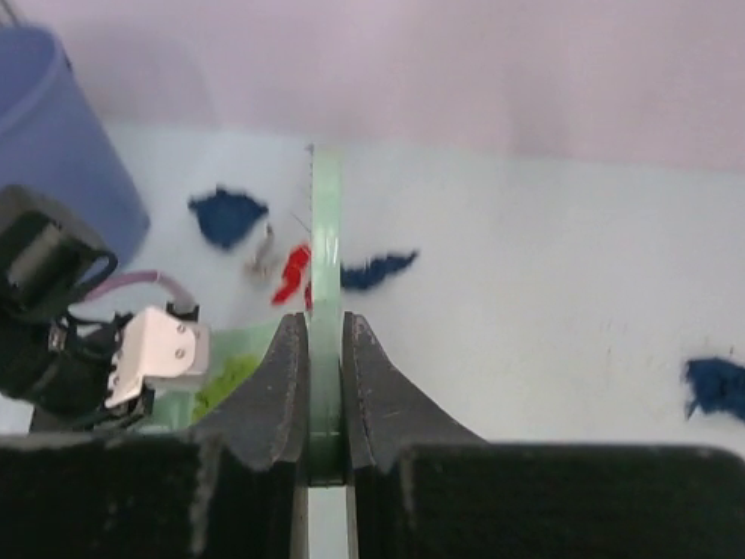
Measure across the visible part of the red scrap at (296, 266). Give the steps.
Actual size ≈ 8.2 cm
Opposite edges: (282, 305), (305, 244)
Apparent size = √((305 - 282)² + (305 - 244)²) = 65 px
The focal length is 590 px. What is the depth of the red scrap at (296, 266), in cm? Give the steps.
Depth = focal length · actual size / apparent size = 590 · 8.2 / 65 = 74.4 cm
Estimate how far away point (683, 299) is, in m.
0.582
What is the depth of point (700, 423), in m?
0.511
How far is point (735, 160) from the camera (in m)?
0.648
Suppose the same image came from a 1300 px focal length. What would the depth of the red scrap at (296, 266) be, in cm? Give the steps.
Depth = focal length · actual size / apparent size = 1300 · 8.2 / 65 = 164.0 cm
